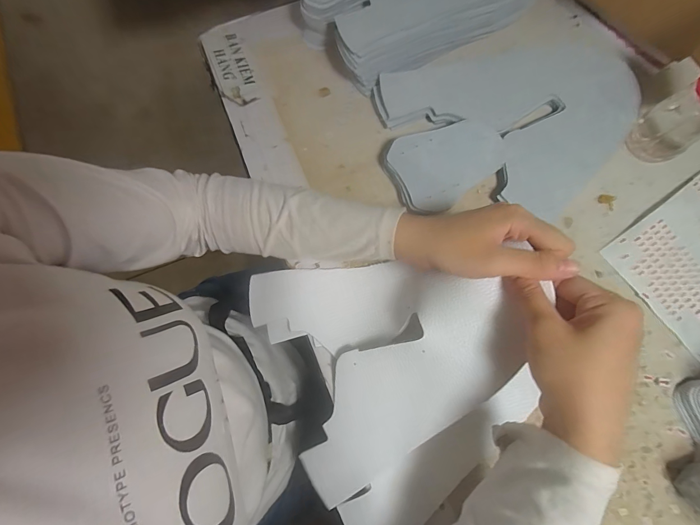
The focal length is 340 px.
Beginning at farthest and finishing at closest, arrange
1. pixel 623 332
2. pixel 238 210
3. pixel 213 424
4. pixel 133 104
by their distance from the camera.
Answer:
pixel 133 104 → pixel 238 210 → pixel 213 424 → pixel 623 332

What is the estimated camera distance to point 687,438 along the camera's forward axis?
1.014 ft

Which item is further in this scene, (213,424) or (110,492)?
(213,424)

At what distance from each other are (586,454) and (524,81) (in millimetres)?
388

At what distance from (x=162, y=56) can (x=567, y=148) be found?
1756mm

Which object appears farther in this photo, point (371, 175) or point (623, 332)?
point (371, 175)

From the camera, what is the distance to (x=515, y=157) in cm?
36.6

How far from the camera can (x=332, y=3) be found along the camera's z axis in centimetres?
37.5

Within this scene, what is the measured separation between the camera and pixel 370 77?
38.3 cm

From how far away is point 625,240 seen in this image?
0.352 metres

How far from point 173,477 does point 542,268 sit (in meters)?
0.254

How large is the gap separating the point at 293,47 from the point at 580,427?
0.470 m

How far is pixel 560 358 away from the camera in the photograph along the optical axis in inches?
7.73

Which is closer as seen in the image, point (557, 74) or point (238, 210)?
point (238, 210)

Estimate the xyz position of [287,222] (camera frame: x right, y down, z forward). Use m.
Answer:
(-0.054, -0.034, 0.289)

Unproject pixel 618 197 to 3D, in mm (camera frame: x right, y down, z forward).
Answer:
(293, -71, 369)

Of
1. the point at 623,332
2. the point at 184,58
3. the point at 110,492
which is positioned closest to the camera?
the point at 110,492

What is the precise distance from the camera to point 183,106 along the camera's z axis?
1581 mm

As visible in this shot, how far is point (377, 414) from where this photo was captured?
29.6 cm

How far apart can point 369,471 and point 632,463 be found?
0.779ft

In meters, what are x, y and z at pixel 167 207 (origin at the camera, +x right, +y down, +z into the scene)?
(-0.147, -0.044, 0.272)

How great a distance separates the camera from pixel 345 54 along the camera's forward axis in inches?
14.62

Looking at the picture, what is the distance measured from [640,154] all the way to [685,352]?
0.217m
